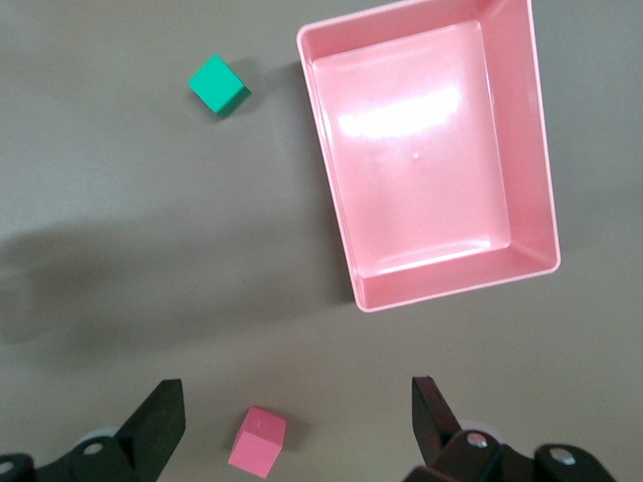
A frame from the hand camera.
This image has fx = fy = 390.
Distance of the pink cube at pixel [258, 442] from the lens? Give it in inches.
21.4 in
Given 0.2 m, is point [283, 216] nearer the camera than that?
No
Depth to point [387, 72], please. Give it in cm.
49.6 cm
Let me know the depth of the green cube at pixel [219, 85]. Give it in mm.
457 mm
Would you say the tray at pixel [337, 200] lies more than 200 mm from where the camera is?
Yes
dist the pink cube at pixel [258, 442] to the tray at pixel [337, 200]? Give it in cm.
35.9 cm
